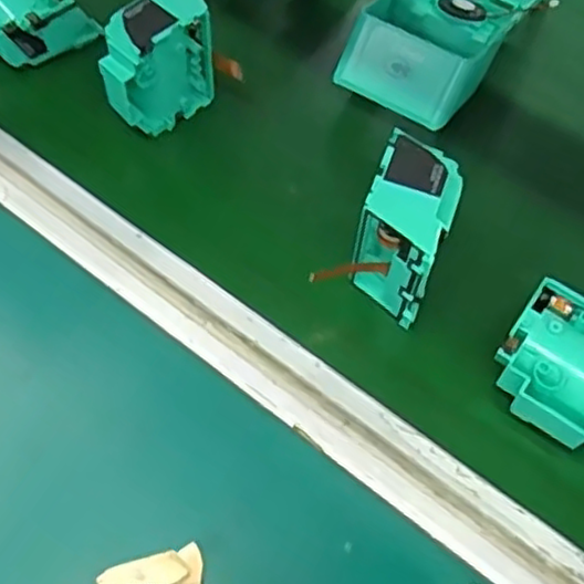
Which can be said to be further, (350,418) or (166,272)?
(166,272)

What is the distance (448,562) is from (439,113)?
0.255 m

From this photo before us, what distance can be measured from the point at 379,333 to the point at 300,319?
0.159 feet

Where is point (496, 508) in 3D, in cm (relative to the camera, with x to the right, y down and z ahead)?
(9.6, 10.1, 35.7)

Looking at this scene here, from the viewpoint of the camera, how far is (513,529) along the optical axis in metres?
0.351

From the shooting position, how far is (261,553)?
1.122 ft

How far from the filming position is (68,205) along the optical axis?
1.435 feet

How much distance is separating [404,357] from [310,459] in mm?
82

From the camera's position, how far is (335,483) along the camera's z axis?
0.358 m

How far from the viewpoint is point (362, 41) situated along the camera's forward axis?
1.495ft

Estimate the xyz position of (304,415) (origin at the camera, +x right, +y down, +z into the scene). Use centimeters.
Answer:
(0.6, 6.1, 37.4)

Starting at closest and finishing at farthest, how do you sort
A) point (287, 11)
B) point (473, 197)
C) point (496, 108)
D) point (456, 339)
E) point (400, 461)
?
point (400, 461)
point (456, 339)
point (473, 197)
point (496, 108)
point (287, 11)

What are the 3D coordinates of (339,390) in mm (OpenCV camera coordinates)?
(24, 50, 382)

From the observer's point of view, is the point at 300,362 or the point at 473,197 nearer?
the point at 300,362

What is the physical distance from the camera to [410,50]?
0.444m

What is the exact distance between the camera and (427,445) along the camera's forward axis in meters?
0.372

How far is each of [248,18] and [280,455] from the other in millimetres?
336

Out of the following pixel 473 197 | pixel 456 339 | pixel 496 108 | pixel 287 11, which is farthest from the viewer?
pixel 287 11

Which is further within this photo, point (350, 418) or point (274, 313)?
point (274, 313)

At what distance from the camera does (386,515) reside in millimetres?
350

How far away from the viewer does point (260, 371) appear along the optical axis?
385 millimetres

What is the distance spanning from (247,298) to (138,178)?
114mm

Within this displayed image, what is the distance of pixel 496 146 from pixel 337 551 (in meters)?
0.269
